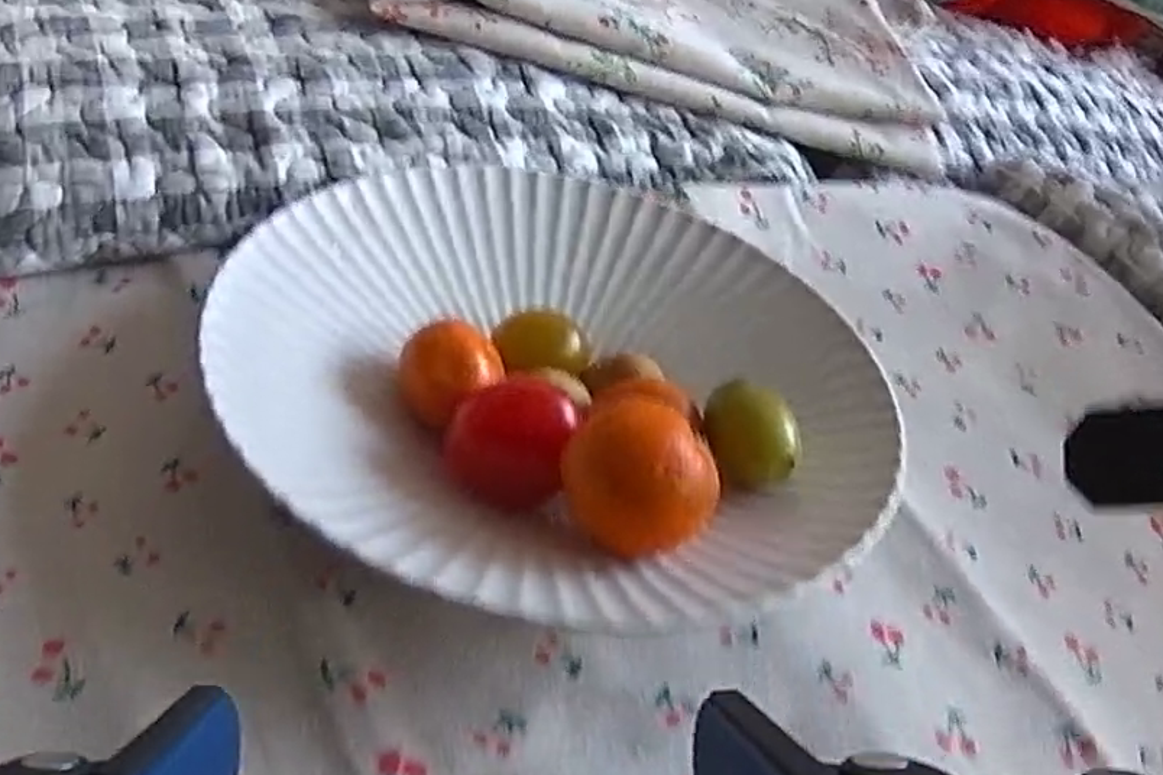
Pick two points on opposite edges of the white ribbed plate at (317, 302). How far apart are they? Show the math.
Real size ≈ 20.9 cm
Edge pixels: (204, 315), (899, 484)
Size in pixels = √((899 - 204)² + (484 - 315)²) = 715 px
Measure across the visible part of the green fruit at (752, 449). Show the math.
Real size ≈ 3.1 cm
Edge pixels: (752, 383), (752, 487)
Size in pixels = 487 - 383 = 104 px
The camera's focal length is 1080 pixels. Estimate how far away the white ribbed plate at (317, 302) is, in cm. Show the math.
Distance = focal length · real size / size in pixels = 1080 · 20.9 / 715 = 31.6 cm
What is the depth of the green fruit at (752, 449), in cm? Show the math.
Distance = focal length · real size / size in pixels = 1080 · 3.1 / 104 = 32.2 cm
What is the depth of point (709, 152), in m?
0.462
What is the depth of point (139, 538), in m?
0.289
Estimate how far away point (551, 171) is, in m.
0.436
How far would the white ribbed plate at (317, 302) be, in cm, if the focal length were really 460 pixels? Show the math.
Distance = focal length · real size / size in pixels = 460 · 20.9 / 715 = 13.4 cm
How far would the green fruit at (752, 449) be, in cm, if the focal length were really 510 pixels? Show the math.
Distance = focal length · real size / size in pixels = 510 · 3.1 / 104 = 15.2 cm
